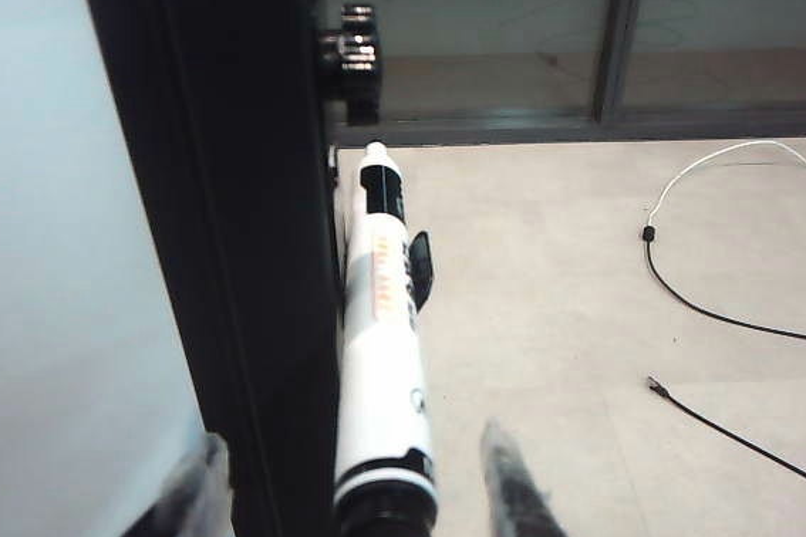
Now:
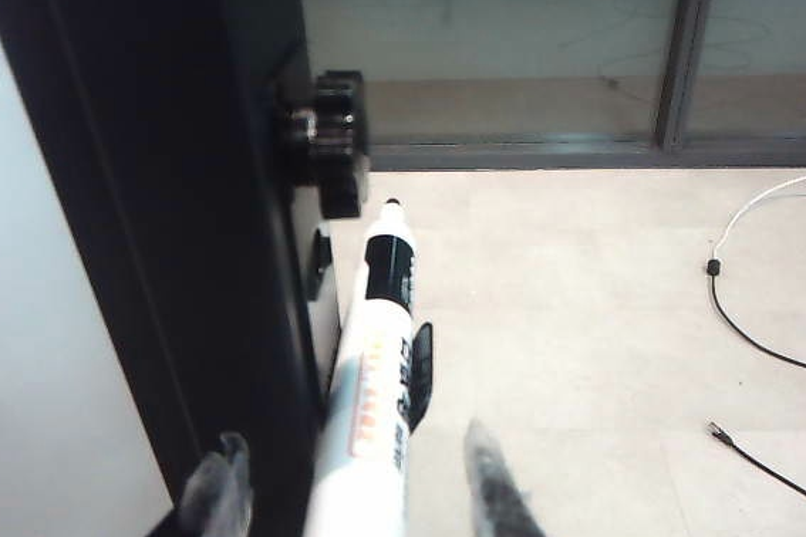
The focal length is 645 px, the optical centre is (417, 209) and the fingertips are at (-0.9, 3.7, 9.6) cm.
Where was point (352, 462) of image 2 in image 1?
[377, 324]
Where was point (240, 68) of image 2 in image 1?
out of view
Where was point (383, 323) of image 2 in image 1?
[385, 229]
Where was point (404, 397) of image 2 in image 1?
[410, 284]
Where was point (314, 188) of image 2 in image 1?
[342, 101]
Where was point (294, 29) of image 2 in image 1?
out of view
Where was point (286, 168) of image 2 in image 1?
[320, 86]
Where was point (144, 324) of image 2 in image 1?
[195, 225]
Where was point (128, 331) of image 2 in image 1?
[173, 244]
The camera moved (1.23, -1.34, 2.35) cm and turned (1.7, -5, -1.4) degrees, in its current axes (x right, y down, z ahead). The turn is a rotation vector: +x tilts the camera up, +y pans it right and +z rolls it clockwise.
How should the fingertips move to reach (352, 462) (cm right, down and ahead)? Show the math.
Match in image 1: (377, 324)
Lens distortion: small
Without the rotation = (377, 324) rotated by (-1.7, 5, 1.4) degrees = (430, 343)
Disparity in y = 343 - 462 = -119 px
Pixels from centre = 343 - 209 = 134 px
Depth = (focal length * move down - pixels from centre * move ahead) / disparity = (645 * (-1.34) - 134 * 2.35) / (-119) = (-864.3 - 314.9) / (-119) = -1179.2 / (-119) = 9.9 cm
Right of the camera = (x - centre x) * depth / focal length = (352 - 417) * 9.9 / 645 = -1.0 cm
Down from the camera = (y - centre y) * depth / focal length = (462 - 209) * 9.9 / 645 = 3.9 cm
Offset = (right, down, depth) - fingertips = (-1.0, 3.9, 9.9) - (-0.9, 3.7, 9.6) = (-0.1, 0.2, 0.3) cm
Would closing now pinch that exact spot? yes
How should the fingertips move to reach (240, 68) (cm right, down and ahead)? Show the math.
Match in image 1: out of view, so can't triangulate
Depth: about 7.6 cm
Right of the camera = (x - centre x) * depth / focal length = (240 - 417) * 7.6 / 645 = -2.1 cm
Down from the camera = (y - centre y) * depth / focal length = (68 - 209) * 7.6 / 645 = -1.7 cm
Offset = (right, down, depth) - fingertips = (-2.1, -1.7, 7.6) - (-0.9, 3.7, 9.6) = (-1.2, -5.4, -2.0) cm
Would closing now pinch that exact spot? no
